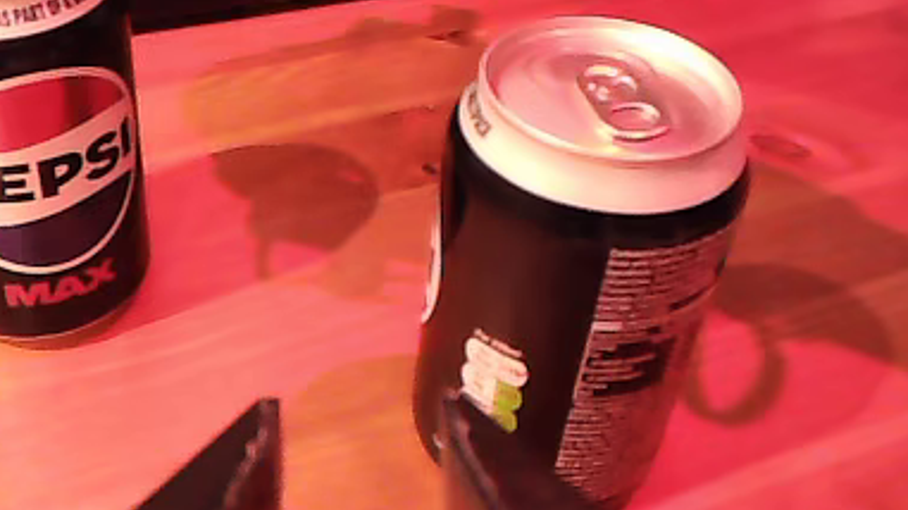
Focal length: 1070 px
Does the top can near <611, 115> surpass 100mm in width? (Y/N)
N
